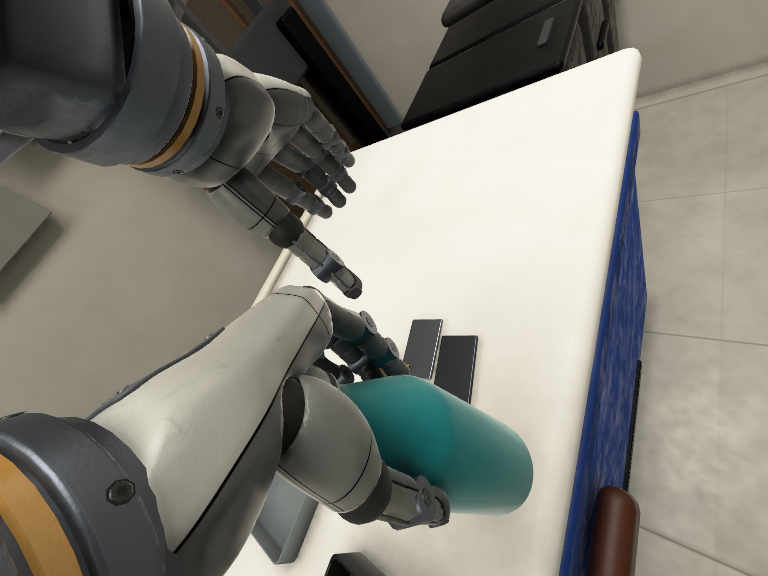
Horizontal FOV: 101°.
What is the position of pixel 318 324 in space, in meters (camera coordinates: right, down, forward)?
(-0.025, 0.014, 0.123)

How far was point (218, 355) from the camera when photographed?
0.282ft

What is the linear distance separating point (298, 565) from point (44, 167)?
1699 millimetres

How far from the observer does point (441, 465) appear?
153 millimetres

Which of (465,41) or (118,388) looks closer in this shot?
(465,41)

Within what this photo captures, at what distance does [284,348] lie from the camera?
0.100 m

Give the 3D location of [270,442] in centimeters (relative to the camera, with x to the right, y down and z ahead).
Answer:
(-2.8, 3.8, 7.7)

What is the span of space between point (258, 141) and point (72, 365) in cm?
177.4

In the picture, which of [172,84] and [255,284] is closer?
[172,84]

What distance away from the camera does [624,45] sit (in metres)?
1.451

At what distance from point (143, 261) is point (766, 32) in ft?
9.217

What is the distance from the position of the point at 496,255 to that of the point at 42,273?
5.631 ft

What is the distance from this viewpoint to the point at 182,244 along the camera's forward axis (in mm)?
1605

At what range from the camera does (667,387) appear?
101.6 cm

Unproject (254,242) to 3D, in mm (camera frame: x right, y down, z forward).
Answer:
(-767, -269, 1871)

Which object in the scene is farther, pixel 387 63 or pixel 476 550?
pixel 387 63

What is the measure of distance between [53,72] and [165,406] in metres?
0.093

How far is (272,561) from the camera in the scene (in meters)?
0.449

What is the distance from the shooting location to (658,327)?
1106 millimetres

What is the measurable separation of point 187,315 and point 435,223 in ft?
4.992

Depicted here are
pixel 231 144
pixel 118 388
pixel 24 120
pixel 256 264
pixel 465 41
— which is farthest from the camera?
pixel 256 264

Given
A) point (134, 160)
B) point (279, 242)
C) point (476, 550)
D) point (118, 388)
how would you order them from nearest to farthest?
point (134, 160)
point (279, 242)
point (476, 550)
point (118, 388)

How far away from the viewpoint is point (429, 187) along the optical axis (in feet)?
2.370
